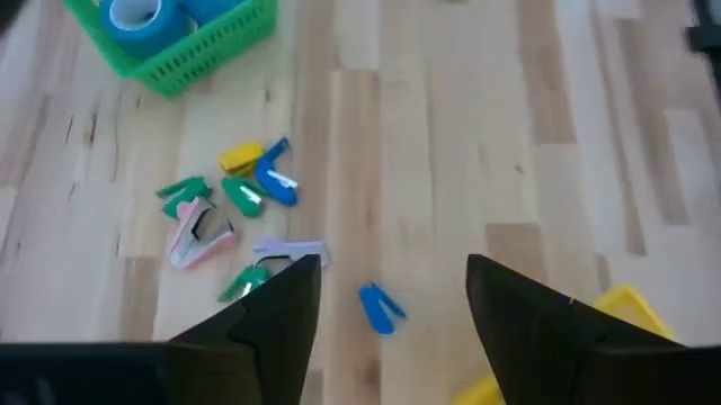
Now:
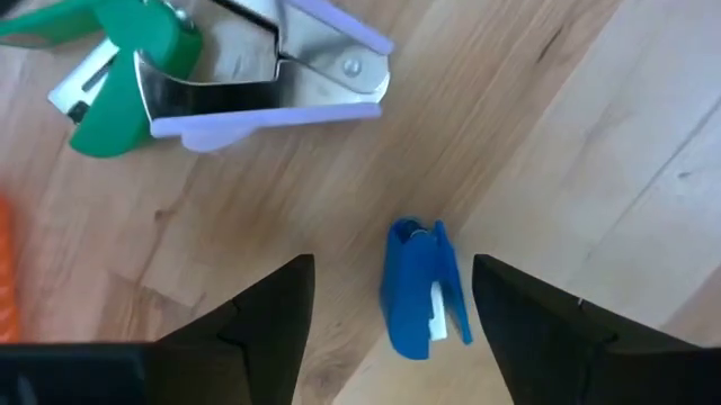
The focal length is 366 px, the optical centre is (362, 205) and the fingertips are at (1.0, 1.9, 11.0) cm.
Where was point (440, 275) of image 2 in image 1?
[380, 297]
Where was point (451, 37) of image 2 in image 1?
[337, 229]
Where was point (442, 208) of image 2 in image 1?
[371, 277]
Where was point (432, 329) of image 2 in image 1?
[389, 317]
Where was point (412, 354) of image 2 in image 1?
[388, 331]
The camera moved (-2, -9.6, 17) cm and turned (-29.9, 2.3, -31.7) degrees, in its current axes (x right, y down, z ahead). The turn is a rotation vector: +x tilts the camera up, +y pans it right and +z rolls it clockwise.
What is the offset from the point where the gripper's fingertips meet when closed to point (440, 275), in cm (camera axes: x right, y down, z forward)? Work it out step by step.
In image 1: (380, 297)
Lens distortion: small
Corrected for the turn = (380, 297) rotated by (29.9, -2.3, 31.7) degrees = (367, 103)
Shift in y = 103 - 275 = -172 px
Pixels from centre = 103 - 205 = -102 px
Depth = (focal length * move down - pixels from centre * move ahead) / shift = (366 * (-9.6) - (-102) * 17) / (-172) = (-3513.6 - (-1734)) / (-172) = -1779.6 / (-172) = 10.3 cm
Right of the camera = (x - centre x) * depth / focal length = (440 - 362) * 10.3 / 366 = 2.2 cm
Down from the camera = (y - centre y) * depth / focal length = (275 - 205) * 10.3 / 366 = 2.0 cm
Offset = (right, down, depth) - fingertips = (2.2, 2.0, 10.3) - (1.0, 1.9, 11.0) = (1.2, 0.1, -0.7) cm
Between the fingers? yes
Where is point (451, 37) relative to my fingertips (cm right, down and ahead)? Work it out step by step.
In image 1: (337, 229)
Lens distortion: small
Corrected for the turn = (337, 229) rotated by (29.9, -2.3, 31.7) degrees = (366, 11)
Shift in x = 366 - 451 = -85 px
Pixels from centre = 366 - 362 = 4 px
Depth = (focal length * move right - pixels from centre * move ahead) / shift = (366 * (-2) - 4 * 17) / (-85) = (-732 - 68) / (-85) = -800 / (-85) = 9.4 cm
Right of the camera = (x - centre x) * depth / focal length = (451 - 362) * 9.4 / 366 = 2.3 cm
Down from the camera = (y - centre y) * depth / focal length = (37 - 205) * 9.4 / 366 = -4.3 cm
Offset = (right, down, depth) - fingertips = (2.3, -4.3, 9.4) - (1.0, 1.9, 11.0) = (1.3, -6.2, -1.6) cm
Between the fingers? no
